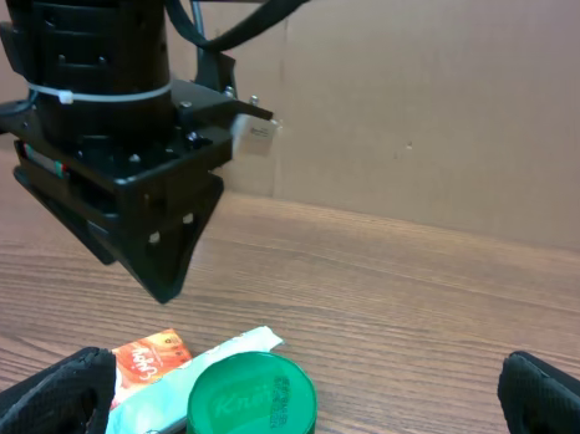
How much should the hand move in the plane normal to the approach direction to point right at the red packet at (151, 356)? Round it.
Move 12 centimetres to the left and 14 centimetres down.

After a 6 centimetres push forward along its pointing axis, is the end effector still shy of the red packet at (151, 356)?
Yes

